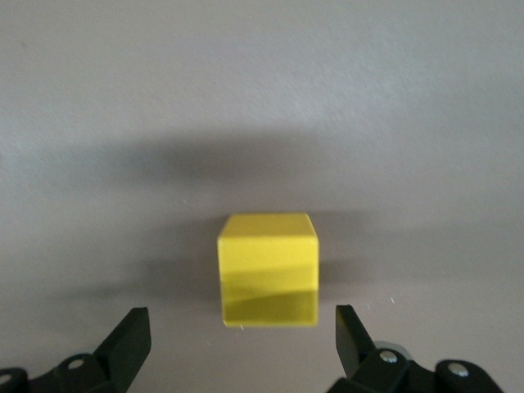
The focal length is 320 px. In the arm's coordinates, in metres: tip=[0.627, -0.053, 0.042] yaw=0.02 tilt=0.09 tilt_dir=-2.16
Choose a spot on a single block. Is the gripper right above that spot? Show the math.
Single block: pixel (268, 268)
Where the gripper would land: (244, 305)
Error right in the image ~ 0.013 m
Error up in the image ~ 0.021 m
Image right, in the arm's axes = (cos(yaw), sin(yaw)) = (cos(0.02), sin(0.02)) = (1.000, 0.020)
Image up, in the arm's axes = (-sin(yaw), cos(yaw)) = (-0.020, 1.000)
Move = error right * image right + error up * image up = 0.013 * (1.000, 0.020) + 0.021 * (-0.020, 1.000) = (0.013, 0.021) m
New position = tip + move = (0.627, -0.053) + (0.013, 0.021) = (0.640, -0.032) m
Length of the move = sqrt(0.013**2 + 0.021**2) = 0.025 m
Lined up (within 0.02 m)? 0.025 >= 0.02, so no
